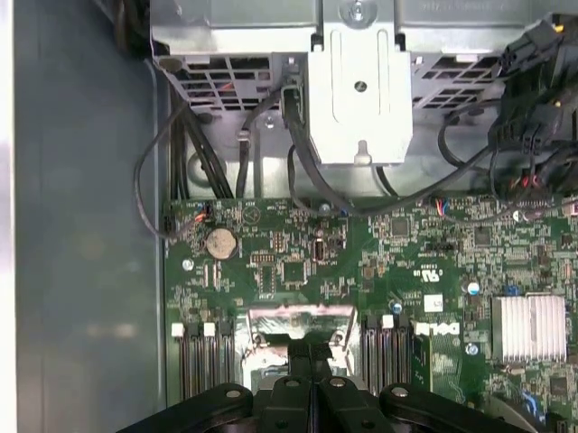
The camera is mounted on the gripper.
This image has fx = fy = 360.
Q1. What depth would a depth sensor at the camera report for the motherboard at pixel (298, 261)? Tell me briefly.
A1. It's roughly 24.8cm from the lens.

Q2. The spot at (299, 334) — depth? Tell me briefly.
A2. That's 24.7cm.

Q3. Say whether the spot at (60, 246) sits closer to the lens than the spot at (352, 263) does.
A3. yes

Q4. Please tell me the depth of the spot at (311, 115) as seen from the camera. Tell me briefly.
A4. Close to 16.6cm.

Q5. Find the depth of the spot at (247, 330). Tell me briefly.
A5. About 24.6cm from the camera.

Q6. Estimate the distance from the camera to the spot at (285, 290). Tell me briefly.
A6. It's roughly 24.7cm from the lens.

